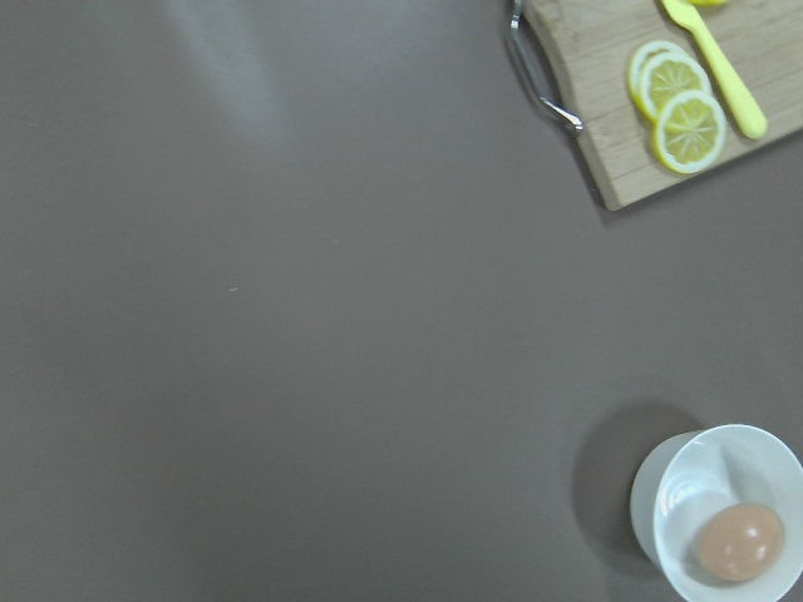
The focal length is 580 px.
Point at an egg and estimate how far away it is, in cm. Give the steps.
Pixel: (740, 542)
Edges: (711, 572), (772, 511)
Apparent span = √((772 − 711)² + (572 − 511)²) = 86 px
Real span ≈ 6.0 cm
Depth = focal length × real span / apparent span = 580 × 6.0 / 86 = 40.5 cm
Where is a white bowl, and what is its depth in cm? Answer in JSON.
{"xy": [700, 473], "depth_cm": 41.8}
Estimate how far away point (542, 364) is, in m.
0.405
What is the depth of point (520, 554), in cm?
38.8
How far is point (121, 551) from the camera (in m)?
0.341
